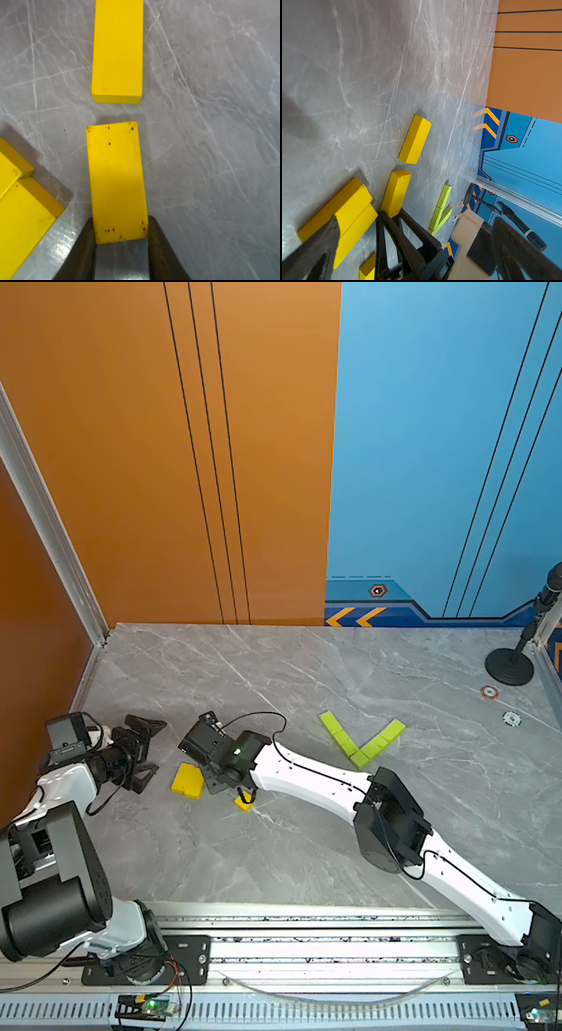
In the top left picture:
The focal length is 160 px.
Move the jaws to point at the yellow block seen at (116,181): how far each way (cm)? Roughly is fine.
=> Slide 0 centimeters left and 3 centimeters up.
